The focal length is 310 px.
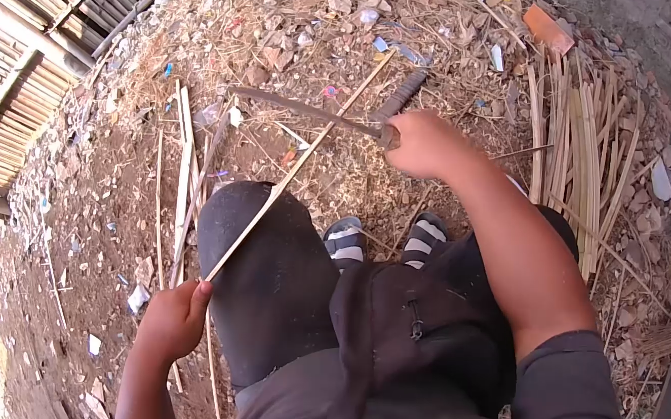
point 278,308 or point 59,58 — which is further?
point 59,58

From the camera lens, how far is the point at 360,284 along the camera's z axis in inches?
13.22

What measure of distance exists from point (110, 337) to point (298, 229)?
0.957 meters

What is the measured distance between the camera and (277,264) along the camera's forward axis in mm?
400

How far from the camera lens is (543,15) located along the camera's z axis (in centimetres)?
70.6

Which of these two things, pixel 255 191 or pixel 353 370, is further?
pixel 255 191

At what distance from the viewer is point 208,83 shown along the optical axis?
98.2 centimetres

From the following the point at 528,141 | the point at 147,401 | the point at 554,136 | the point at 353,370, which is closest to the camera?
the point at 353,370

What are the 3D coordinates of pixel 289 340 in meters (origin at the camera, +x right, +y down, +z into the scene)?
(-0.059, 0.176, 0.389)

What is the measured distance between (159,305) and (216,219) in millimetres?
142

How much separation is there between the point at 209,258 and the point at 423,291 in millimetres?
280

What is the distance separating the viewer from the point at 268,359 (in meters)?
0.389

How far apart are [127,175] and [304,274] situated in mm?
938

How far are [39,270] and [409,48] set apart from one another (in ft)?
5.910

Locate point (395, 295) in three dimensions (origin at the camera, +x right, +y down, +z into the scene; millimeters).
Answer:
(64, 90, 314)

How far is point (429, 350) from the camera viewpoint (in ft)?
0.789

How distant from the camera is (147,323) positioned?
30.1 cm

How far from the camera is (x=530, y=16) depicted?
0.743 meters

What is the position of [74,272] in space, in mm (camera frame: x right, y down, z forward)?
(-1045, 245, 905)

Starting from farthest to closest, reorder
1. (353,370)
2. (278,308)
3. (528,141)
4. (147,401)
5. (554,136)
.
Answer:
(528,141)
(554,136)
(278,308)
(147,401)
(353,370)

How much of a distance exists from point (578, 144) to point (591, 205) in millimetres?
176

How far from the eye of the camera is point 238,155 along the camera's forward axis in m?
0.900
